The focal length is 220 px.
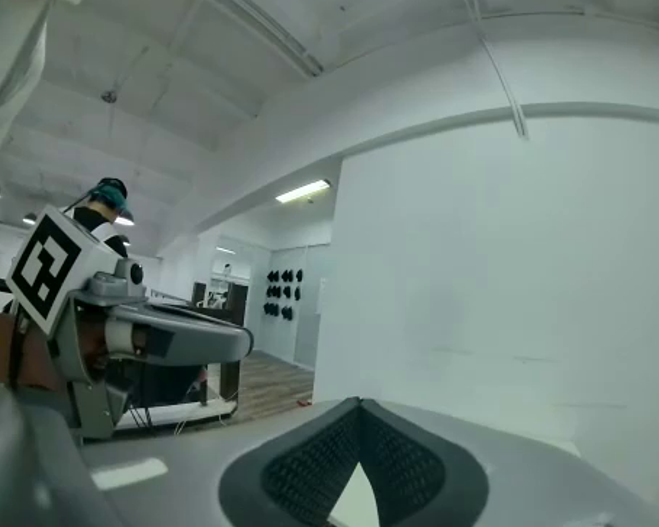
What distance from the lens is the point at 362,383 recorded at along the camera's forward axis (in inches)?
34.68

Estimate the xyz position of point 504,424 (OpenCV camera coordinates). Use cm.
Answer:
(57.9, 53.1, 47.3)

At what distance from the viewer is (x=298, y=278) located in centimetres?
410.5

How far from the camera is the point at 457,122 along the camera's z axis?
0.868 metres

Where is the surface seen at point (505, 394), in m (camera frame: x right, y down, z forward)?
(0.584, 0.426, 0.509)

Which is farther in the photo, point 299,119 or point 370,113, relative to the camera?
point 299,119

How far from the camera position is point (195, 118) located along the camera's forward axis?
2.803m

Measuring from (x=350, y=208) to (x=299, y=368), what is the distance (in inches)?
130.80

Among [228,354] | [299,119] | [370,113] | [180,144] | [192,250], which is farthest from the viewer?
[192,250]

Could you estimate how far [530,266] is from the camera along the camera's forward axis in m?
0.572

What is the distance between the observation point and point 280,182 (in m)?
1.735

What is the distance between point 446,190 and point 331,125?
982 millimetres

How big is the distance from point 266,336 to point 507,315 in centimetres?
455.6

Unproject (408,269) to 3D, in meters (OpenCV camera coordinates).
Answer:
(0.330, 0.020, 0.883)

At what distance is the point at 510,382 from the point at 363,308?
667 mm

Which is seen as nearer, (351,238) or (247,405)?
(351,238)

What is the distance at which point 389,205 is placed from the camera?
3.356 feet

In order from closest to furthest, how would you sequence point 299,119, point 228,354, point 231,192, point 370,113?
point 228,354 < point 370,113 < point 299,119 < point 231,192

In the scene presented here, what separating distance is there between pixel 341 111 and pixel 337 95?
0.824 ft

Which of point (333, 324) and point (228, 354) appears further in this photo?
point (333, 324)

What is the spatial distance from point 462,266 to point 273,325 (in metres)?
4.159

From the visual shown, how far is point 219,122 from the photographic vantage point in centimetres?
291.5

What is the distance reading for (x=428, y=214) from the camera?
88.1 centimetres
